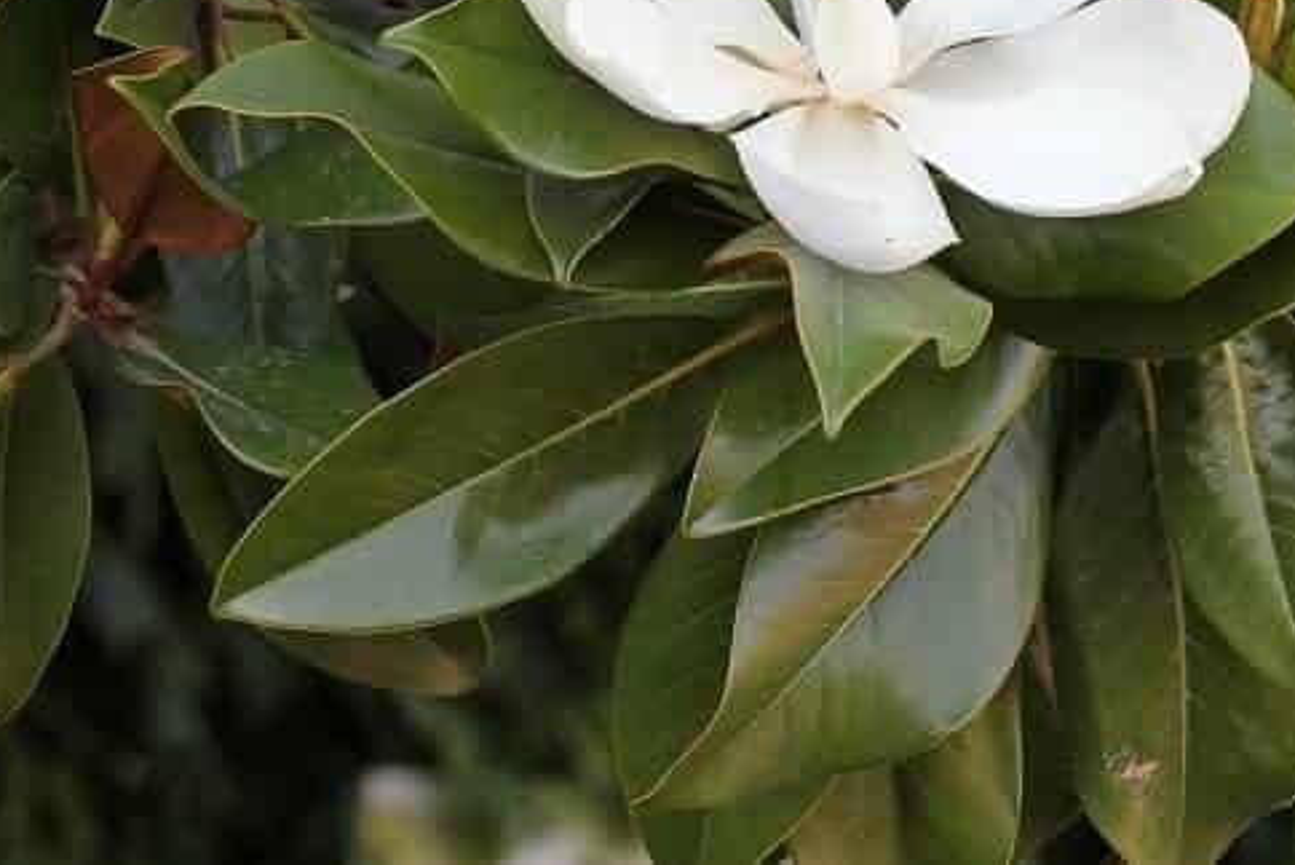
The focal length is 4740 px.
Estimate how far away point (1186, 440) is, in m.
1.319
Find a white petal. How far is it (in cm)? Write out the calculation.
Location: (1082, 105)
Edge pixels: (908, 137), (1250, 73)
Apparent size = √((1250 - 908)² + (137 - 73)²) = 348 px
Real size ≈ 9.2 cm
Depth = focal length × real size / apparent size = 4740 × 9.2 / 348 = 125.3 cm
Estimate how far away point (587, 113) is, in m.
1.232
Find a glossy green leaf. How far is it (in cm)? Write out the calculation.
Location: (480, 475)
Edge pixels: (228, 614), (763, 330)
Apparent size = √((763 - 228)² + (614 - 330)²) = 606 px
Real size ≈ 16.6 cm
Depth = focal length × real size / apparent size = 4740 × 16.6 / 606 = 129.8 cm
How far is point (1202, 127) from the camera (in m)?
1.222
